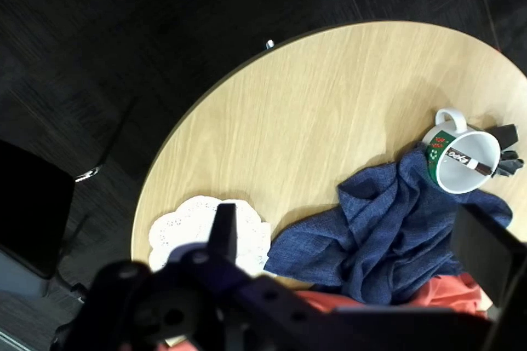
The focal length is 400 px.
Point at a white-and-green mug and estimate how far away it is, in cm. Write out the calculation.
Pixel: (453, 170)
Edge pixels: (426, 133), (489, 178)
Size in the image = √((489 − 426)² + (178 − 133)²) = 77 px
True size ≈ 13.5 cm
Depth = focal length × true size / size in the image = 400 × 13.5 / 77 = 70.1 cm
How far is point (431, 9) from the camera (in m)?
1.41
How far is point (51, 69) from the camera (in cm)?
125.8
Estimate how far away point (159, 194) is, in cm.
70.8
